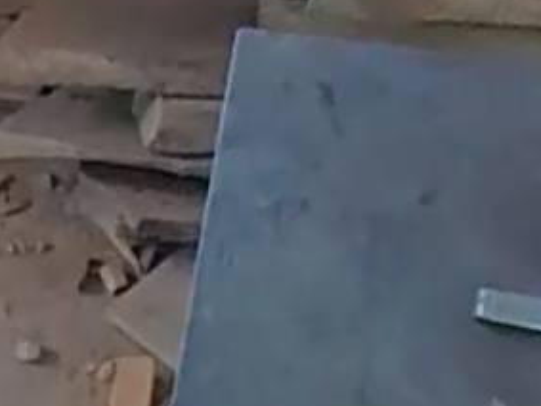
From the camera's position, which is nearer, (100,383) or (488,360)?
(488,360)

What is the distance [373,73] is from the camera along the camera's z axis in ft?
2.080

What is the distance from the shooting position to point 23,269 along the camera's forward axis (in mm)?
1438

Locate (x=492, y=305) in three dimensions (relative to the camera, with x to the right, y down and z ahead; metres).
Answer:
(0.093, 0.043, 0.532)

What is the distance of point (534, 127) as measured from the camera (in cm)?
60.3

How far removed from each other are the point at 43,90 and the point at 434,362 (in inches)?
40.32

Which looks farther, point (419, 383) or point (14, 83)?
point (14, 83)

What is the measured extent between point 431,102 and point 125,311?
2.708ft

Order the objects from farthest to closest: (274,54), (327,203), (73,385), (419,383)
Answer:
(73,385)
(274,54)
(327,203)
(419,383)

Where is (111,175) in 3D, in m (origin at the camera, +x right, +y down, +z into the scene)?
(-0.178, -0.031, 1.405)

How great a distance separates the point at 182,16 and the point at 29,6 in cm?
20.1

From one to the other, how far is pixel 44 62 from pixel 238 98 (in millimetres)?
871

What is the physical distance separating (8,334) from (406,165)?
861mm

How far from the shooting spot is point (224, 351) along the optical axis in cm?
51.3

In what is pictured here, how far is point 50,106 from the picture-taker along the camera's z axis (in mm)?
1465

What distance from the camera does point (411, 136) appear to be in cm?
60.4

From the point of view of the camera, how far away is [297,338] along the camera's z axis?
517mm

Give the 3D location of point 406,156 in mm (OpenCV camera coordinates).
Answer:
(63, -22, 595)

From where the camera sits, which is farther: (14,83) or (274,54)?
(14,83)

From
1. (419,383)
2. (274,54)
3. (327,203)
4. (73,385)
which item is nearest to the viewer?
(419,383)

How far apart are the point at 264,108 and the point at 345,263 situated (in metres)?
0.099

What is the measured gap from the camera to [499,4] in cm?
137.8

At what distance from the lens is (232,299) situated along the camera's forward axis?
0.530 meters
